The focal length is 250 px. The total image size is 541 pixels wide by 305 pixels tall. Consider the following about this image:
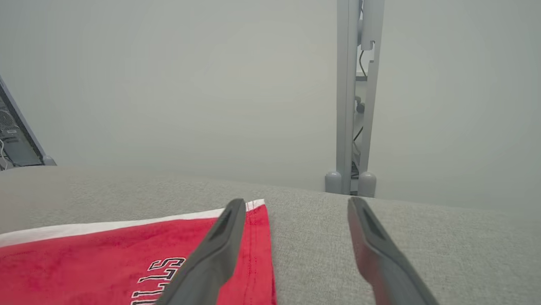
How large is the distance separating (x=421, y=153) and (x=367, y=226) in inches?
19.39

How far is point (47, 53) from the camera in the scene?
0.716 metres

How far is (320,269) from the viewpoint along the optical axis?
18.4 cm

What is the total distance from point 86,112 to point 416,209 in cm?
86.1

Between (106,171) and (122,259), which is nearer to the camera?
(122,259)

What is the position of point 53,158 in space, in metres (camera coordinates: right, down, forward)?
(-0.741, 0.024, 0.915)

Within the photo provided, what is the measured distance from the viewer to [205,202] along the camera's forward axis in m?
0.298

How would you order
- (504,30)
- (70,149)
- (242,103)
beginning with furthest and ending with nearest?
(70,149) → (242,103) → (504,30)

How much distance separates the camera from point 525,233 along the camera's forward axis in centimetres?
19.7

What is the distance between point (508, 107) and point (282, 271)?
488mm

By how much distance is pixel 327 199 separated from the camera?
28.4cm

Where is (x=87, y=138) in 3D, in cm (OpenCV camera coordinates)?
(-55.0, -3.9, 81.0)

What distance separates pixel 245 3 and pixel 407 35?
29.7 centimetres

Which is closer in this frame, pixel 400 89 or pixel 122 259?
pixel 122 259

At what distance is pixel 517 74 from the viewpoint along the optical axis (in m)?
0.384

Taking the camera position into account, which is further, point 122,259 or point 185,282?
point 122,259

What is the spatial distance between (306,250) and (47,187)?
1.329 feet

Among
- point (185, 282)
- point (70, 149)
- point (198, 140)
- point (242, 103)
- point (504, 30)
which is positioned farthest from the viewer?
point (70, 149)

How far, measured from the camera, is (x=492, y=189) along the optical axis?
46.3 cm

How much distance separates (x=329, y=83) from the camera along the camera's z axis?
507 millimetres

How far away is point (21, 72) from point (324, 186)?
2.986 ft

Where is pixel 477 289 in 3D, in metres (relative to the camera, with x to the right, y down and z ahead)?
(0.145, 0.095, 0.153)

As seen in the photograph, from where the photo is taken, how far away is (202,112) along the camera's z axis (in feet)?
2.081
